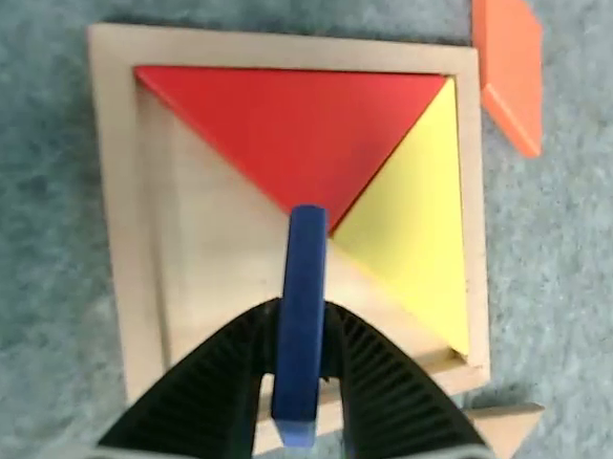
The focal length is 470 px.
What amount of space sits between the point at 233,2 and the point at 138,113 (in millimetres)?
45

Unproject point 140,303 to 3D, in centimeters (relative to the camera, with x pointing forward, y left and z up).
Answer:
(12.9, 4.4, -2.0)

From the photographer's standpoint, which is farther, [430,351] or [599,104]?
[599,104]

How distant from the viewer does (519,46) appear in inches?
6.57

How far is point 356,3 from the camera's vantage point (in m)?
0.15

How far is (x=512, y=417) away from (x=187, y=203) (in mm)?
144

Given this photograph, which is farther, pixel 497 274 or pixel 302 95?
pixel 497 274

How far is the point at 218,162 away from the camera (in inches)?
5.51

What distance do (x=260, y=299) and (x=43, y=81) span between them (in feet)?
0.27

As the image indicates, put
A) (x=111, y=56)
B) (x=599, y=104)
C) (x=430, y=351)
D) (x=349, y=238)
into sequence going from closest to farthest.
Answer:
(x=111, y=56) → (x=349, y=238) → (x=430, y=351) → (x=599, y=104)

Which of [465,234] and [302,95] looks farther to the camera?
[465,234]

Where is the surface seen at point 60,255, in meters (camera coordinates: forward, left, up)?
(0.129, 0.065, -0.007)

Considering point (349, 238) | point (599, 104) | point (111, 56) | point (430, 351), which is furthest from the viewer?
point (599, 104)

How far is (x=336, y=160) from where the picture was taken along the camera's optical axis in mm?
144

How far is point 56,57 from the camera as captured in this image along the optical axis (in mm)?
126

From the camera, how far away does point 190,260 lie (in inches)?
5.46

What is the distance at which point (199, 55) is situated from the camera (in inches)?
5.11

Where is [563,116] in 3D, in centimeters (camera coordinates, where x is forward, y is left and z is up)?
(19.0, -10.5, 4.6)

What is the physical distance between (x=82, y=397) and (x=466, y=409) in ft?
0.44

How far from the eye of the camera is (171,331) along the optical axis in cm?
13.7

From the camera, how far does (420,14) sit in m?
0.16

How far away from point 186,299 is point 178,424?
59mm

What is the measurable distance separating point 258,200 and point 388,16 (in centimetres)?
7.7
